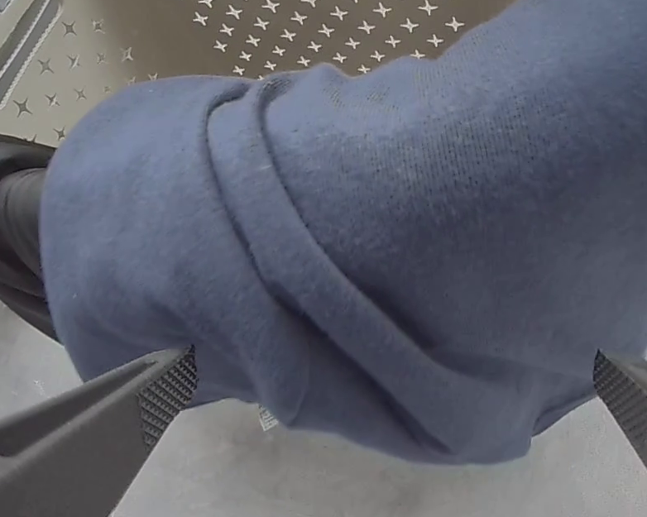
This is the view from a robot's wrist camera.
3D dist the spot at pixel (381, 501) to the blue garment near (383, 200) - 15 inches
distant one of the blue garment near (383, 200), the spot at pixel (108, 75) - the spot at pixel (108, 75)
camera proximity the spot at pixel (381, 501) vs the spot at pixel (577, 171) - the spot at pixel (577, 171)
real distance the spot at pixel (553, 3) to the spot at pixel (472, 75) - 1 inch
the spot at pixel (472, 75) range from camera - 3 inches
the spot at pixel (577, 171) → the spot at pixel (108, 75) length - 16 inches
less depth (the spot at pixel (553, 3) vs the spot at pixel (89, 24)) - the spot at pixel (553, 3)
